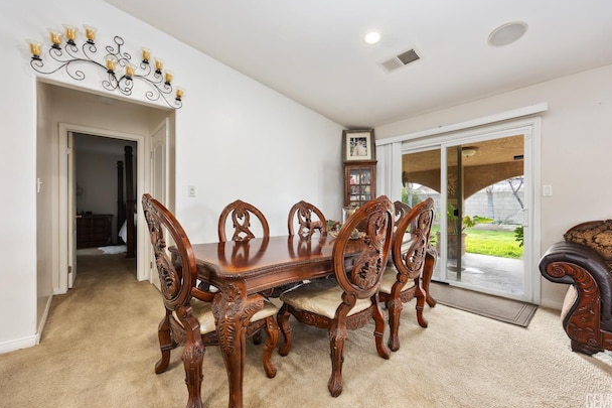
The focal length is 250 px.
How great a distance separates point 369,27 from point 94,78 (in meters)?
2.29

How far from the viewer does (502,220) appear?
309cm

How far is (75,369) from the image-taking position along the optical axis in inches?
60.5

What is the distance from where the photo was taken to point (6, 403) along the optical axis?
1.26 m

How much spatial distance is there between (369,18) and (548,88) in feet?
6.92

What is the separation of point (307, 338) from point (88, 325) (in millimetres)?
1873

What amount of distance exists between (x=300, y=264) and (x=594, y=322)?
2.08 m

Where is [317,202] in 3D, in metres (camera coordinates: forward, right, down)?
(3.79, 0.17, -0.01)

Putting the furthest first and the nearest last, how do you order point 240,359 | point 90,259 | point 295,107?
point 90,259 → point 295,107 → point 240,359

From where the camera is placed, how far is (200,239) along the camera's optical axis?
262 cm

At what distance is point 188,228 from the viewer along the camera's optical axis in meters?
2.54

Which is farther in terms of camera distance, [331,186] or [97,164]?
[97,164]

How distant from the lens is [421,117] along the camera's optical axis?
361 cm

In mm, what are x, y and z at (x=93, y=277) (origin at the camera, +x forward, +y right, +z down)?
(3450, -2975, 1027)

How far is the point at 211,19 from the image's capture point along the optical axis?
7.31 feet

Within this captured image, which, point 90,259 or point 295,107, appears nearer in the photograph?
point 295,107

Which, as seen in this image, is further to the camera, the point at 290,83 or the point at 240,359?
the point at 290,83

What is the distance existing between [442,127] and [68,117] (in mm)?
4535

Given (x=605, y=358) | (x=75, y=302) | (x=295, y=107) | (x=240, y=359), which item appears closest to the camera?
(x=240, y=359)

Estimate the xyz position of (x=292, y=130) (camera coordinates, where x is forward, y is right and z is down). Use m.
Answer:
(3.50, -0.19, -1.02)

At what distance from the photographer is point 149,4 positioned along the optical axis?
6.94ft

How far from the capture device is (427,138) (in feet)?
11.7

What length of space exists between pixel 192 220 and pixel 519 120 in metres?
3.71
